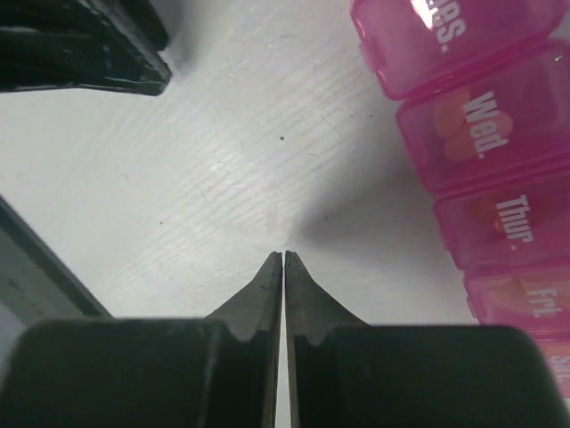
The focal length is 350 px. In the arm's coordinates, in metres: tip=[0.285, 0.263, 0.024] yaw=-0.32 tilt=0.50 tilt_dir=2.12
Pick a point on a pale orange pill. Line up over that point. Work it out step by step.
Pale orange pill: pixel (448, 109)
Going straight down, the gripper lands at: (295, 241)
Offset right in the image ~ 0.051 m
Offset up in the image ~ 0.072 m
Image right, in the arm's axes = (cos(yaw), sin(yaw)) = (cos(-0.32), sin(-0.32)) = (0.949, -0.315)
Image up, in the arm's axes = (-sin(yaw), cos(yaw)) = (0.315, 0.949)
Move = offset right * image right + offset up * image up = 0.051 * (0.949, -0.315) + 0.072 * (0.315, 0.949) = (0.071, 0.052) m
Target = tip + move = (0.285, 0.263) + (0.071, 0.052) = (0.356, 0.315) m
Length of the move = sqrt(0.071**2 + 0.052**2) = 0.088 m
Lined up to begin with (within 0.02 m)? 0.088 >= 0.02, so no
